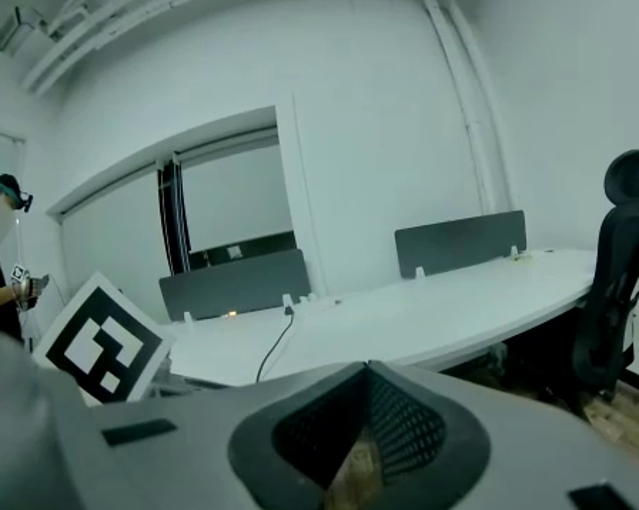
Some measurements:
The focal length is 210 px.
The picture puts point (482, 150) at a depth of 92.4 cm.
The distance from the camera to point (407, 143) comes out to 101.8 cm.
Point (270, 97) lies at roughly 104.5 cm from the camera.
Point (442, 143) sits 100.4 cm from the camera.
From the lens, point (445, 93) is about 97.8 cm away.
